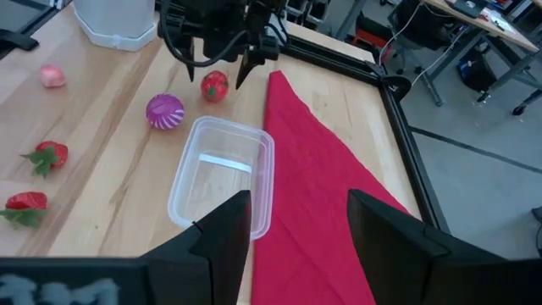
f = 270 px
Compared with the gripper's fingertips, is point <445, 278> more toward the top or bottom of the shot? bottom
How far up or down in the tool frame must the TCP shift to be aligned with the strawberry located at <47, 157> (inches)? down: 2.2 inches
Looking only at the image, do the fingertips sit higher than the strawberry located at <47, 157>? no
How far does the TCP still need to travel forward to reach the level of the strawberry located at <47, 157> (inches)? ~7.7 inches
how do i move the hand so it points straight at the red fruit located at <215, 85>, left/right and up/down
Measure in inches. left: 4.2 inches and up: 0.1 inches
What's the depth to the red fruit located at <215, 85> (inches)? ~18.3 inches
